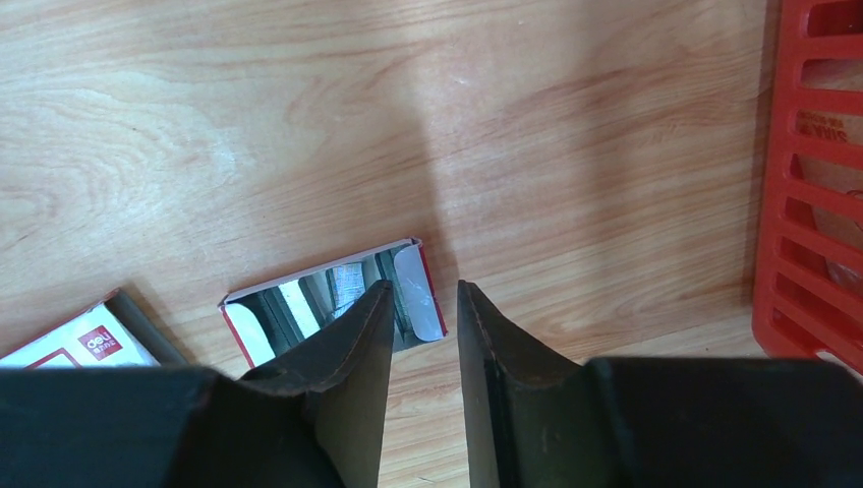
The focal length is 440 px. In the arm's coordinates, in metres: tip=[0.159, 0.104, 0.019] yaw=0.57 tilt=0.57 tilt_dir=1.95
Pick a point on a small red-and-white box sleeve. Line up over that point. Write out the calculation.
Small red-and-white box sleeve: at (87, 341)
Going straight down, the gripper lands at: (409, 291)
Offset right in the image ~ -0.106 m
Offset up in the image ~ -0.009 m
Image right, in the arm's axes = (cos(yaw), sin(yaw)) = (cos(0.57), sin(0.57)) = (0.842, 0.540)
Image up, in the arm's axes = (-sin(yaw), cos(yaw)) = (-0.540, 0.842)
Move = offset right * image right + offset up * image up = -0.106 * (0.842, 0.540) + (-0.009) * (-0.540, 0.842) = (-0.084, -0.065) m
Target = tip + move = (0.159, 0.104) + (-0.084, -0.065) = (0.075, 0.039) m
Distance to move = sqrt((-0.084)**2 + (-0.065)**2) = 0.106 m
Lined up to begin with (within 0.02 m)? 0.106 >= 0.02, so no
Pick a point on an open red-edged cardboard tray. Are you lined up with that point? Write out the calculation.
Open red-edged cardboard tray: at (331, 300)
Going straight down, the gripper lands at: (409, 291)
Offset right in the image ~ -0.028 m
Offset up in the image ~ -0.005 m
Image right, in the arm's axes = (cos(yaw), sin(yaw)) = (cos(0.57), sin(0.57)) = (0.842, 0.540)
Image up, in the arm's axes = (-sin(yaw), cos(yaw)) = (-0.540, 0.842)
Move = offset right * image right + offset up * image up = -0.028 * (0.842, 0.540) + (-0.005) * (-0.540, 0.842) = (-0.021, -0.019) m
Target = tip + move = (0.159, 0.104) + (-0.021, -0.019) = (0.138, 0.085) m
Distance to move = sqrt((-0.021)**2 + (-0.019)**2) = 0.028 m
Lined up (within 0.02 m)? 0.028 >= 0.02, so no
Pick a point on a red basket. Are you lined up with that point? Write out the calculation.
Red basket: at (814, 173)
Going straight down, the gripper lands at: (409, 291)
Offset right in the image ~ 0.129 m
Offset up in the image ~ 0.040 m
Image right, in the arm's axes = (cos(yaw), sin(yaw)) = (cos(0.57), sin(0.57)) = (0.842, 0.540)
Image up, in the arm's axes = (-sin(yaw), cos(yaw)) = (-0.540, 0.842)
Move = offset right * image right + offset up * image up = 0.129 * (0.842, 0.540) + 0.040 * (-0.540, 0.842) = (0.087, 0.103) m
Target = tip + move = (0.159, 0.104) + (0.087, 0.103) = (0.246, 0.207) m
Distance to move = sqrt(0.087**2 + 0.103**2) = 0.135 m
Lined up (within 0.02 m)? 0.135 >= 0.02, so no
